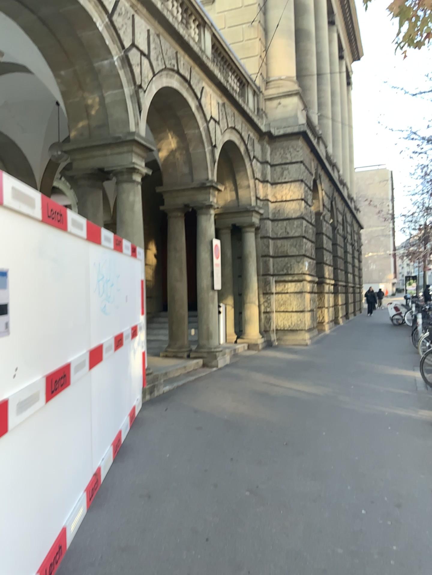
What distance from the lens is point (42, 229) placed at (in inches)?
101

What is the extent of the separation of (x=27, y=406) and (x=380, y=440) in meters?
3.63

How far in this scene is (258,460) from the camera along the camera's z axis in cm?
426

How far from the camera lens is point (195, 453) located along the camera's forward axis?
4430mm

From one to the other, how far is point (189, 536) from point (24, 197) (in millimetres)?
2251

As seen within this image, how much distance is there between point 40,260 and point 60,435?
3.60 feet

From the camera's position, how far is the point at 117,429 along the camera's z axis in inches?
187

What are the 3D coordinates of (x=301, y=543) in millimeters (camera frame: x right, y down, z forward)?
(527, 1602, 2936)

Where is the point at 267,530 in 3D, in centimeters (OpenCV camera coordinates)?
(34, 160, 309)

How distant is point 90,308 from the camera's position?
3621mm

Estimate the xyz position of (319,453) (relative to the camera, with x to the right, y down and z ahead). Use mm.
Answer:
(955, 1580, 4402)

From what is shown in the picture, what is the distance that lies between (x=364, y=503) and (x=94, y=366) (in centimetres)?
224

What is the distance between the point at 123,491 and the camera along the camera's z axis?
12.0 ft

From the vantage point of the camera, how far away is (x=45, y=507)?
2.57m

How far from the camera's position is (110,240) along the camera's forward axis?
4.72 meters

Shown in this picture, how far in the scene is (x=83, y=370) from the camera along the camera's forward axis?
3438 millimetres
